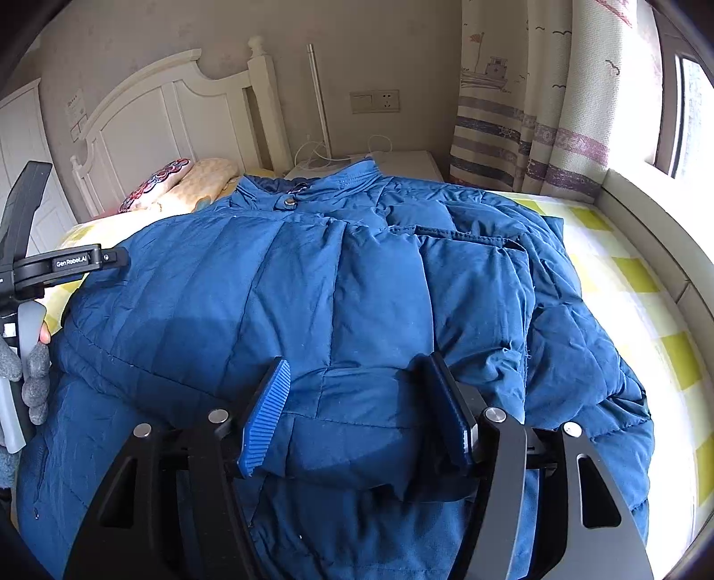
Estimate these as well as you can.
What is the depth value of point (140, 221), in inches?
about 15.4 inches
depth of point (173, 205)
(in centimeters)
about 70.8 centimeters
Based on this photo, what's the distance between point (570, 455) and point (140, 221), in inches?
about 24.1 inches
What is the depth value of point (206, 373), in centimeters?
about 10.8 centimeters
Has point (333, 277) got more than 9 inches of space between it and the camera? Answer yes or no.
no
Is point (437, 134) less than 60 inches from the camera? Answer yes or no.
yes
